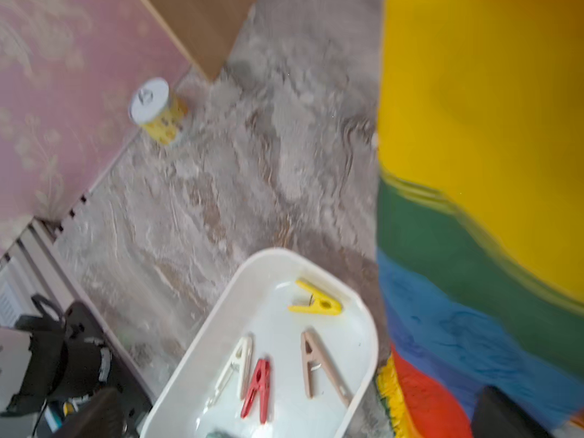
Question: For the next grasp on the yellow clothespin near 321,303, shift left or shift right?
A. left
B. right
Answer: B

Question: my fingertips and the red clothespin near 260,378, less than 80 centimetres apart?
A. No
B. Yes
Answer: B

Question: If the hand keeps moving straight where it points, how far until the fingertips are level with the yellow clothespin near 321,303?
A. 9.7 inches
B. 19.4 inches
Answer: A

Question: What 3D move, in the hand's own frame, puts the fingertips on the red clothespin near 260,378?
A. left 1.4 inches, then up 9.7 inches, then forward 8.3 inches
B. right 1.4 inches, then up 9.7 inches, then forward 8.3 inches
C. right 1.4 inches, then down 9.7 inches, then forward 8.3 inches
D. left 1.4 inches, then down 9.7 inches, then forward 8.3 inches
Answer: D

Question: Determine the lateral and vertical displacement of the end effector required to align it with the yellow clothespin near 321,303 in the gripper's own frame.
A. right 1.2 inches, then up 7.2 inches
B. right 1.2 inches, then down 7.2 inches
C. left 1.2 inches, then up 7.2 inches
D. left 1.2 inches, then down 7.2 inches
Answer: B

